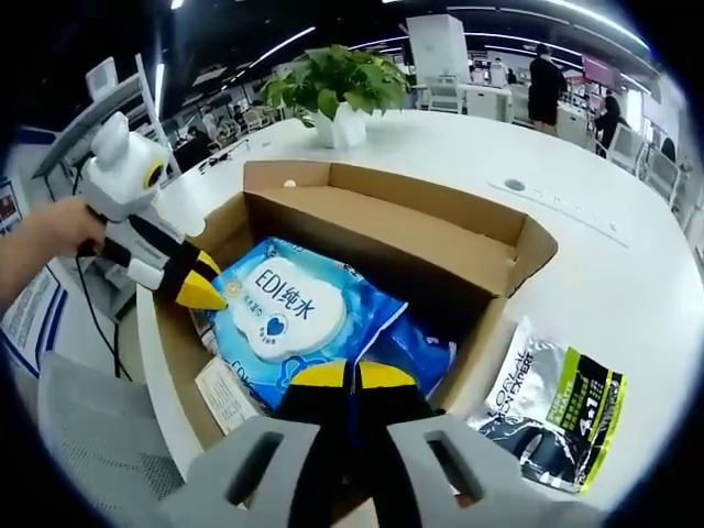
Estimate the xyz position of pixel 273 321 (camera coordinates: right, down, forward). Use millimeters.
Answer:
(-57, 44, 155)

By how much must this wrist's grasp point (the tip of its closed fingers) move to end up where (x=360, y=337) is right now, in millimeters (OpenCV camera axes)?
(-7, -11, 2)

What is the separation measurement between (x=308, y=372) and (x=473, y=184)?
0.372m

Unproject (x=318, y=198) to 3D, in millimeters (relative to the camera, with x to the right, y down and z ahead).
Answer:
(-40, -72, 263)

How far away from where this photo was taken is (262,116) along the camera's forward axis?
4.319 m

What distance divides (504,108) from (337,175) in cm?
308.9

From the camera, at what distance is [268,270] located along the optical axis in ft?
0.649

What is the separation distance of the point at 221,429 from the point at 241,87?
6.902 m

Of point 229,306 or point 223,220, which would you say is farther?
point 223,220

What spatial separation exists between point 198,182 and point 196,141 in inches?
87.51

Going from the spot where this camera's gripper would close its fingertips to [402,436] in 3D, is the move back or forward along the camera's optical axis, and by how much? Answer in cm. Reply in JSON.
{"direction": "back", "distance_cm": 7.6}

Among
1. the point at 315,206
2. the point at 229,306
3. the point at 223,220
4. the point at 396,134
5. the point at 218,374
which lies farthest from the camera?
the point at 396,134

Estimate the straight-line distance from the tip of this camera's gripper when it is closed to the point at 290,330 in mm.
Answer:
56

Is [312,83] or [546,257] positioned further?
[312,83]

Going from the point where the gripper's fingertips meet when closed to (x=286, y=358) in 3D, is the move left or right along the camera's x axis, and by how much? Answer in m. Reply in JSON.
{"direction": "left", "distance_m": 0.053}

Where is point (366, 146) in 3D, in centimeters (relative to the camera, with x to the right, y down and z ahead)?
(3.7, -29.6, 55.5)

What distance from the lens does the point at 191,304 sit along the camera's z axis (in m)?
0.165

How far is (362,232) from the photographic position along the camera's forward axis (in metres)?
0.151

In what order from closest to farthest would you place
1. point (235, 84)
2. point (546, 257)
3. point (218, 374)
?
1. point (546, 257)
2. point (218, 374)
3. point (235, 84)

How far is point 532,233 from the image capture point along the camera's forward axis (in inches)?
5.42

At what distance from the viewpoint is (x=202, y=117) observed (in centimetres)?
424.8

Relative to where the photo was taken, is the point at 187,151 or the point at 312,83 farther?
the point at 187,151

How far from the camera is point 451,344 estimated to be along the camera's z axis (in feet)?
0.407

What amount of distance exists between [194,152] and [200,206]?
2.418 m

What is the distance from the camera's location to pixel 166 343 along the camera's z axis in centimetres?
11.8

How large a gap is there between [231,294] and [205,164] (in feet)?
4.089

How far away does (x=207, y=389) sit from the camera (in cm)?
11.0
